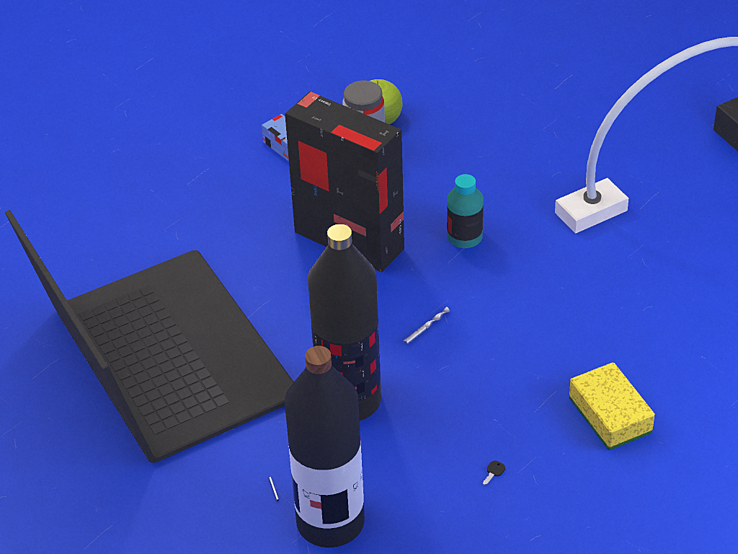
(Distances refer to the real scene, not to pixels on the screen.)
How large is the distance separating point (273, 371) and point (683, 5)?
1.077 meters

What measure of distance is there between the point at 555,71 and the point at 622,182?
0.291 metres

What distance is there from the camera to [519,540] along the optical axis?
2.203m

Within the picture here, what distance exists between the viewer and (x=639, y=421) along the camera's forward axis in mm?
2288

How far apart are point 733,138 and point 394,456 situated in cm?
81.3

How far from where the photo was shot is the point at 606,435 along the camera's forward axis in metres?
2.290

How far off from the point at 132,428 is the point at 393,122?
0.784 m

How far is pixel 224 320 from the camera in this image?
2477 mm

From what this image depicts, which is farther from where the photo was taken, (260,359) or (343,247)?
(260,359)

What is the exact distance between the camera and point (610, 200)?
2.606 metres

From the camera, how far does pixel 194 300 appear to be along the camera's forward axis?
2.508 meters

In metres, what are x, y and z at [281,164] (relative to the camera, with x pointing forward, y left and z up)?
(2.732, 0.138, 0.176)

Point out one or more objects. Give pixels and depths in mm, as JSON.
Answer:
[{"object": "key", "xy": [494, 470], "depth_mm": 2280}]

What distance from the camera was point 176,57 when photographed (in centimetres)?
293.7

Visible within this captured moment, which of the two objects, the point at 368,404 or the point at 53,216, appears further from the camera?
the point at 53,216

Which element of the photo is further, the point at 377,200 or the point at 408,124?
the point at 408,124

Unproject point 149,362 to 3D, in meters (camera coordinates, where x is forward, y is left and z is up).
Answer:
(2.423, 0.306, -0.119)

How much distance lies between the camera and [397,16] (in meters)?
2.998
